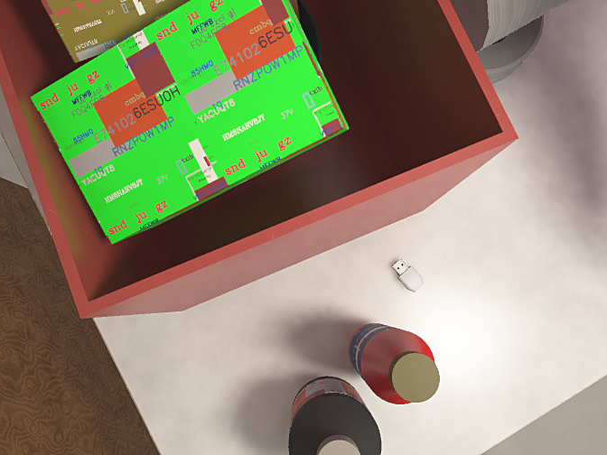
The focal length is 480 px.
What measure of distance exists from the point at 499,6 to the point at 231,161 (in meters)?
0.266

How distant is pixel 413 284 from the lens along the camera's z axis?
46.8 centimetres

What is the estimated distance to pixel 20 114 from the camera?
0.898 ft

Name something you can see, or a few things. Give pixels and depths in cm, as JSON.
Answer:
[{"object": "plug", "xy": [407, 275], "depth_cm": 47.0}, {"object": "box", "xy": [189, 110], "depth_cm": 27.8}, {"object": "bottle", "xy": [394, 364], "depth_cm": 30.4}]

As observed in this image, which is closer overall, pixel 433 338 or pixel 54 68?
pixel 54 68

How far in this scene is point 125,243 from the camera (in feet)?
1.182

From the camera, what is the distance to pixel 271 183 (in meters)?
0.491

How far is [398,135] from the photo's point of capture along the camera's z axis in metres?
0.450

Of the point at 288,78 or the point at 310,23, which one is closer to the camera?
the point at 288,78

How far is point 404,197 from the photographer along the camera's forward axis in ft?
1.049

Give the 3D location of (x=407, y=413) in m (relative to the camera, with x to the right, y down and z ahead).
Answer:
(0.100, 0.177, 0.459)

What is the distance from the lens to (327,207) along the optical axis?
0.266 meters

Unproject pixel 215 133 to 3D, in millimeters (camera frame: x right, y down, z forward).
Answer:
(-51, -54, 279)

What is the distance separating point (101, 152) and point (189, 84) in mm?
68

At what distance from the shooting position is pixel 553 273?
1.575 ft

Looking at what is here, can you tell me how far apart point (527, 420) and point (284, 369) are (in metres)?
0.237

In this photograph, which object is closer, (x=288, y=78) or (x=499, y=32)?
(x=288, y=78)

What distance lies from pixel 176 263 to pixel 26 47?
0.227m
